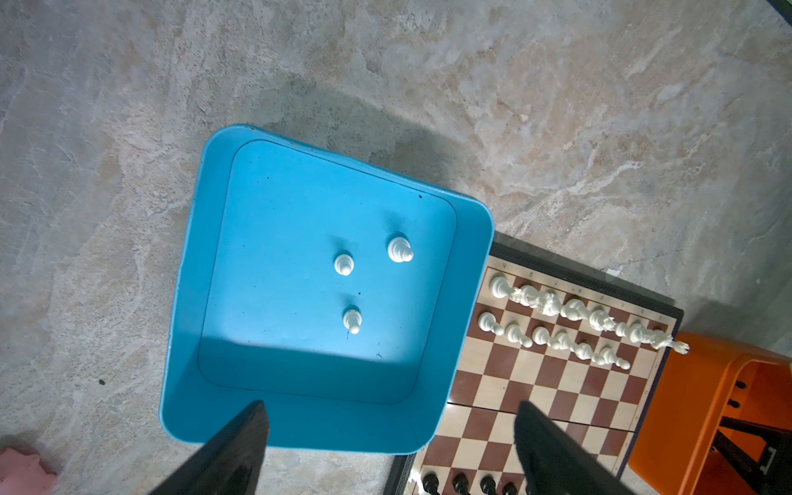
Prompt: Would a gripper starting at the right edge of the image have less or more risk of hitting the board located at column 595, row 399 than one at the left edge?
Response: more

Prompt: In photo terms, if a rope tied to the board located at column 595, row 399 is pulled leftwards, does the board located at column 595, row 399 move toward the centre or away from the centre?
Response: toward the centre

